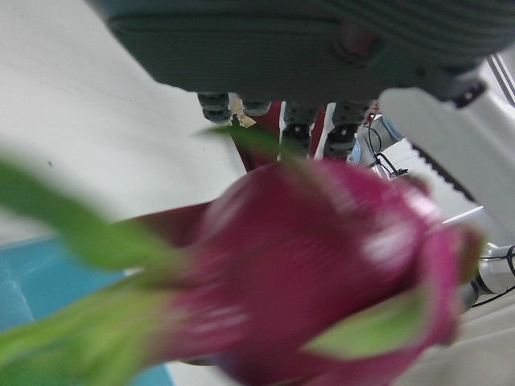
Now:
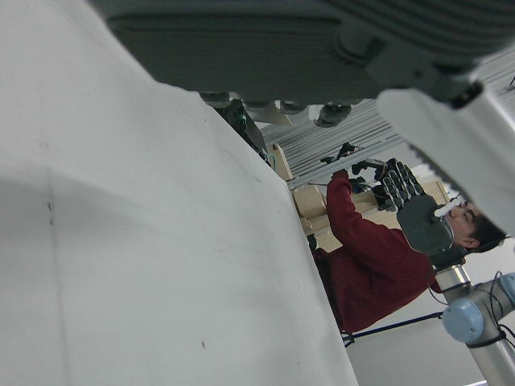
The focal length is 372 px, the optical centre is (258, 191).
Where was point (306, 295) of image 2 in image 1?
[212, 152]
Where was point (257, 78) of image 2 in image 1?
on the gripper
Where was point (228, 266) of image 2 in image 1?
[89, 98]
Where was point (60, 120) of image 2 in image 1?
out of view
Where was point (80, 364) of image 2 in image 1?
out of view
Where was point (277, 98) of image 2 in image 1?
on the gripper
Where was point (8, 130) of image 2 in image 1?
out of view
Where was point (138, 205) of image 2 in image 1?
out of view
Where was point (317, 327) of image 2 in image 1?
[223, 180]
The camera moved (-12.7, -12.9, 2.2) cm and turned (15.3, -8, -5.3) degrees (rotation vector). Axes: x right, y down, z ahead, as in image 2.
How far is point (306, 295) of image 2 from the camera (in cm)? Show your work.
Match in image 1: (212, 152)
Lens distortion: small
Without the rotation = (212, 152) rotated by (-15.3, 8, 5.3) degrees = (263, 250)
Shift in y = 250 − 295 = -45 px
Pixels from centre = 250 − 191 = 59 px
Depth = (focal length × move down − pixels from centre × move ahead) / shift = (372 × (-12.9) − 59 × 2.2) / (-45) = (-4798.8 − 129.8) / (-45) = -4928.6 / (-45) = 109.5 cm
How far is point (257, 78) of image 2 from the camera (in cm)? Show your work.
Match in image 1: it moves with the camera, so can't triangulate
Depth by eye ≈ 9.4 cm
